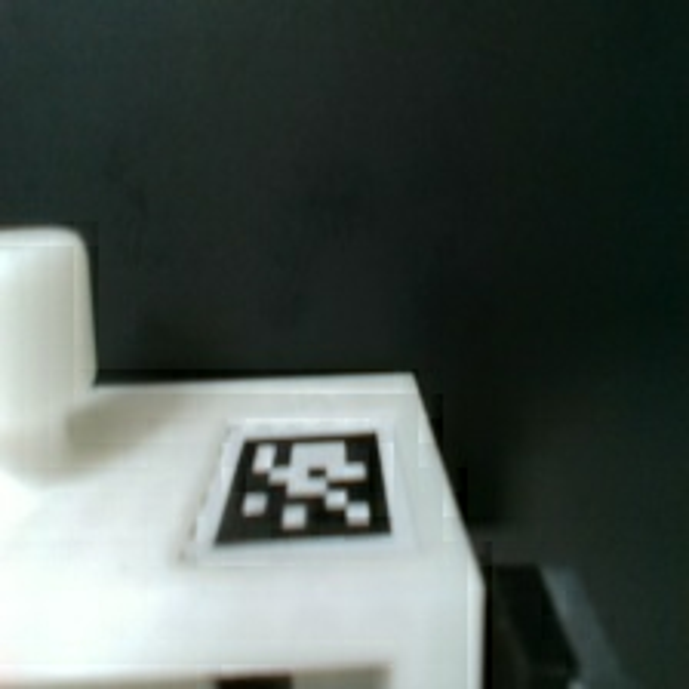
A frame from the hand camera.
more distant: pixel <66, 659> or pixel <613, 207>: pixel <613, 207>
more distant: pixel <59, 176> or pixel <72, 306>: pixel <59, 176>
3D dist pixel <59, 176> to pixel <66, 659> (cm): 5.8
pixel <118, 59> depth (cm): 8.3
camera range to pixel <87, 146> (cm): 8.5
